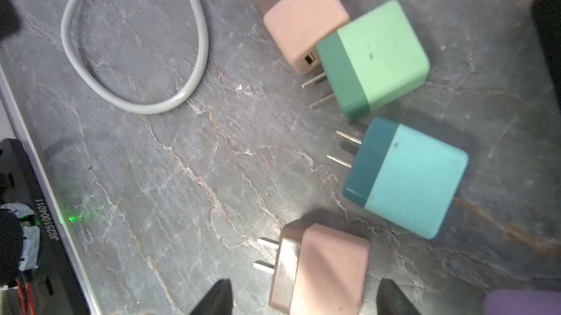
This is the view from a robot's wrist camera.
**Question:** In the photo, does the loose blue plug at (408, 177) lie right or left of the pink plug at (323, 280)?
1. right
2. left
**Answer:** 1

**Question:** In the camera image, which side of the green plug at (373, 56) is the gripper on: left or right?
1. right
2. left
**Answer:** 2

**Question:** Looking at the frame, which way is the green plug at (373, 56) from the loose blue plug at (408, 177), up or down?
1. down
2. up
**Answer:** 2

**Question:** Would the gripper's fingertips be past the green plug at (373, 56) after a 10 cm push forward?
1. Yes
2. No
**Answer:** 1

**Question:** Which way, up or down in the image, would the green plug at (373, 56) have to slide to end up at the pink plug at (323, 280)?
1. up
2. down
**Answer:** 2

